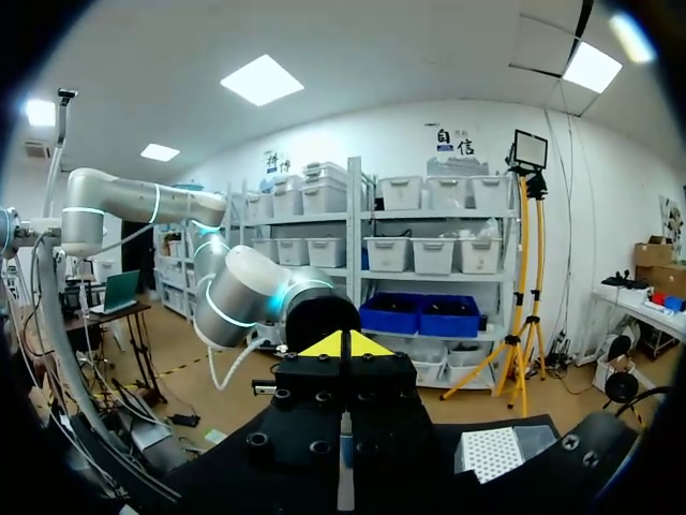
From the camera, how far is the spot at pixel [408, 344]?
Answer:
The spot at pixel [408, 344] sits about 170 cm away.
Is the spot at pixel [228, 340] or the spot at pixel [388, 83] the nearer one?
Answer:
the spot at pixel [228, 340]
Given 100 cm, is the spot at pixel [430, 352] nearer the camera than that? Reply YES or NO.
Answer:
NO
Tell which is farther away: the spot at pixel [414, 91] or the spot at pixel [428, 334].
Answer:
That would be the spot at pixel [414, 91].
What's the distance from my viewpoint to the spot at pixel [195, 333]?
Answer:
I'd say 233 cm.
